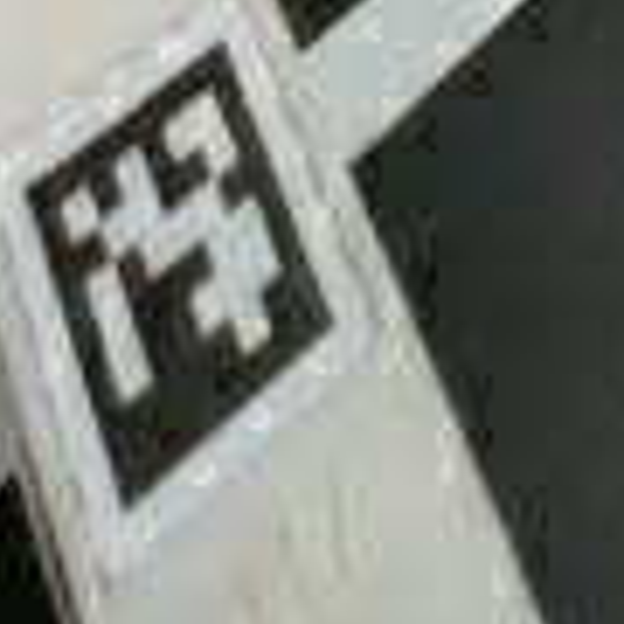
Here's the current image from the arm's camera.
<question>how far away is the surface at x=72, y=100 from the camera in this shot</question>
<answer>Approximately 9.8 centimeters.</answer>
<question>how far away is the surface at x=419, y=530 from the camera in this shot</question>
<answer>Approximately 8.7 centimeters.</answer>
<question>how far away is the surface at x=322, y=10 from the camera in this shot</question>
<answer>Approximately 13.8 centimeters.</answer>
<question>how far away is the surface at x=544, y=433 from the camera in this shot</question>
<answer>Approximately 12.3 centimeters.</answer>
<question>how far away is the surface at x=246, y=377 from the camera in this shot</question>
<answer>Approximately 9.0 centimeters.</answer>
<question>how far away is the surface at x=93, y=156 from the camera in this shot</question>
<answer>Approximately 9.6 centimeters.</answer>
